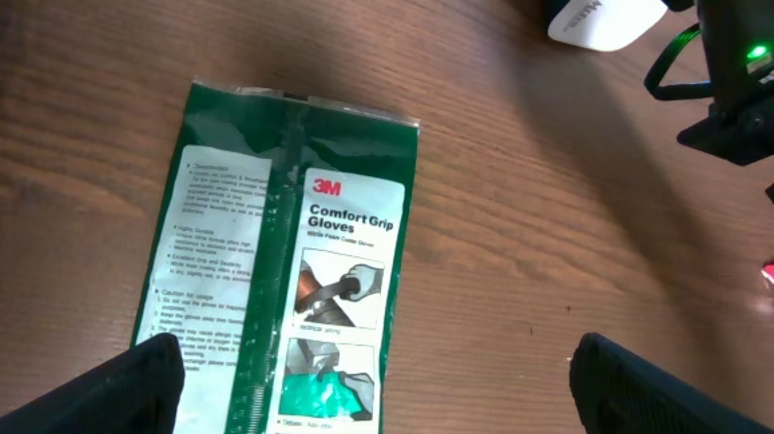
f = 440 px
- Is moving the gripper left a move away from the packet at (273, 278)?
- no
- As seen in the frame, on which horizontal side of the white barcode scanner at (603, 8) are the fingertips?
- left
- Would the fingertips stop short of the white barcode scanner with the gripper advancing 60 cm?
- no
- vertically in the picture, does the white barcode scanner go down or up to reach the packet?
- down
